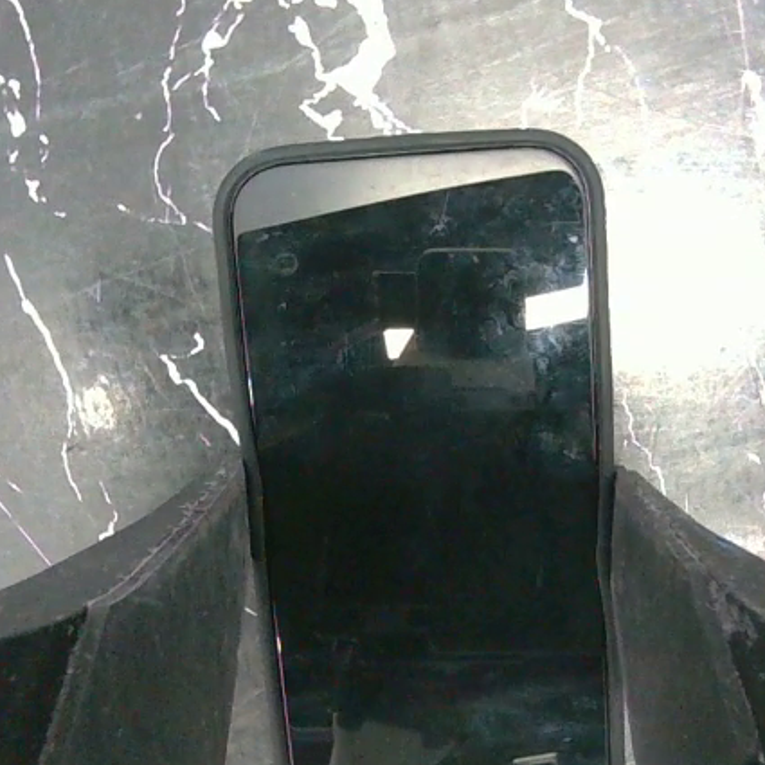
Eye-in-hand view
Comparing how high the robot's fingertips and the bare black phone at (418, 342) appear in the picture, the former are lower.
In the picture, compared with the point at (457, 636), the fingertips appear higher.
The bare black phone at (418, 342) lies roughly 3 cm from the fingertips.
